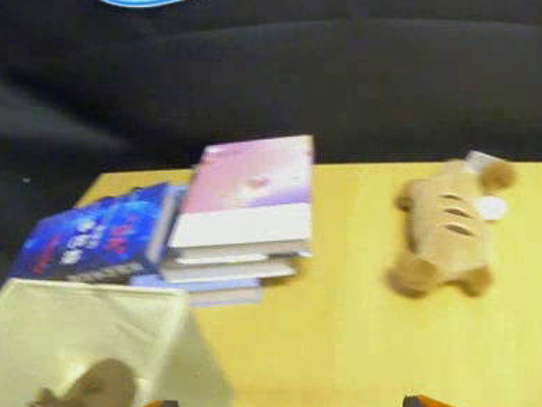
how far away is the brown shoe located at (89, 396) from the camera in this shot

The camera is 40.8 cm from the brown shoe located at (89, 396).

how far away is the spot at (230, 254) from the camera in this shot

The camera is 52.3 cm from the spot at (230, 254).

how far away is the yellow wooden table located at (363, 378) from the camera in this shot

The camera is 42.8 cm from the yellow wooden table located at (363, 378).

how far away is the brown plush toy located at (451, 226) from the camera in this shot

The camera is 50.4 cm from the brown plush toy located at (451, 226).

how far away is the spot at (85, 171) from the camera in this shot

The camera is 96.4 cm from the spot at (85, 171).

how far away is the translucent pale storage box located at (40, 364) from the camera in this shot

The camera is 41.6 cm from the translucent pale storage box located at (40, 364).

